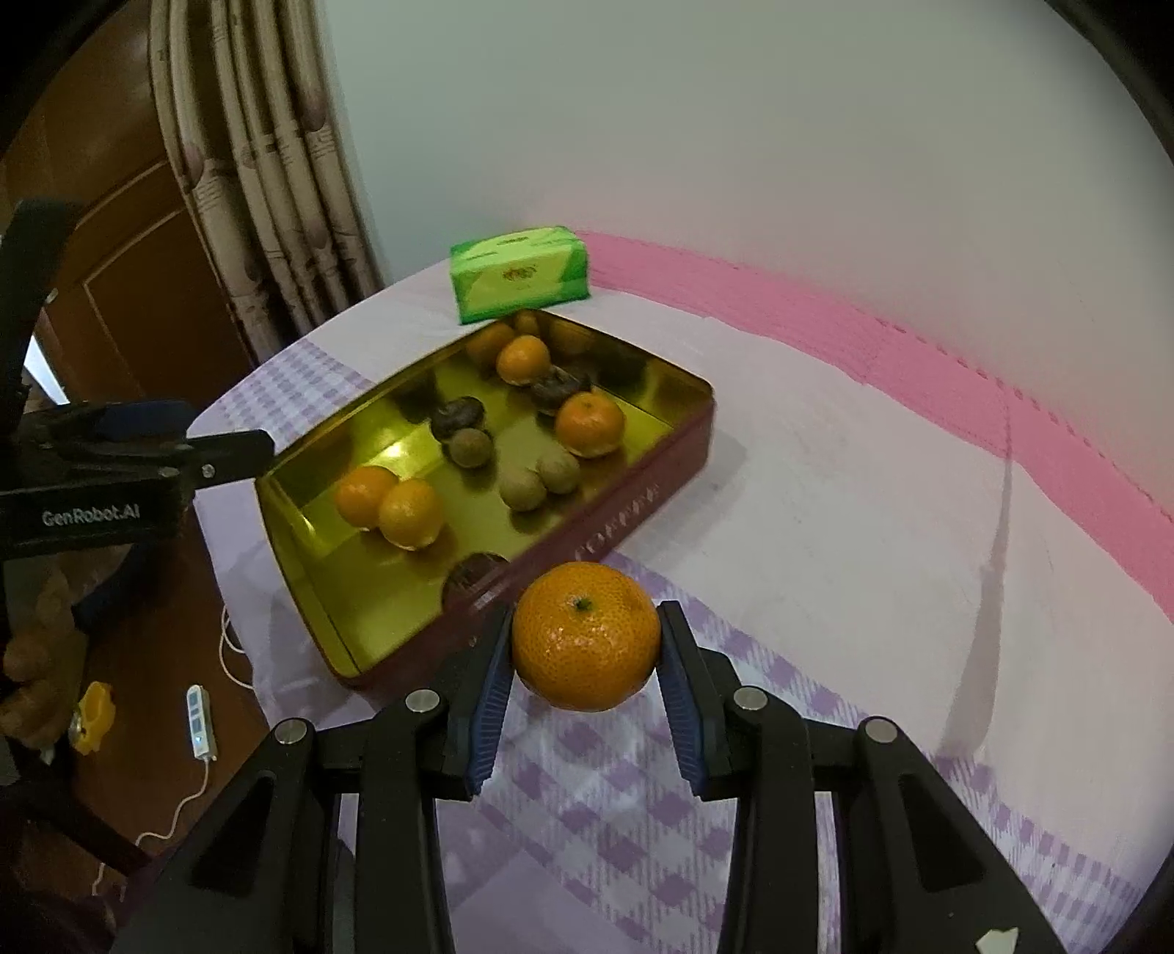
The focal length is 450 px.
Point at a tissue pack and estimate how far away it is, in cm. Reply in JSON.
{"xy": [522, 283], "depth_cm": 39.8}
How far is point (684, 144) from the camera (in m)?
0.395
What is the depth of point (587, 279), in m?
0.412
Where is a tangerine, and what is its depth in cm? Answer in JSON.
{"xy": [585, 646], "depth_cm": 9.7}
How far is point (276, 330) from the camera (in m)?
0.948
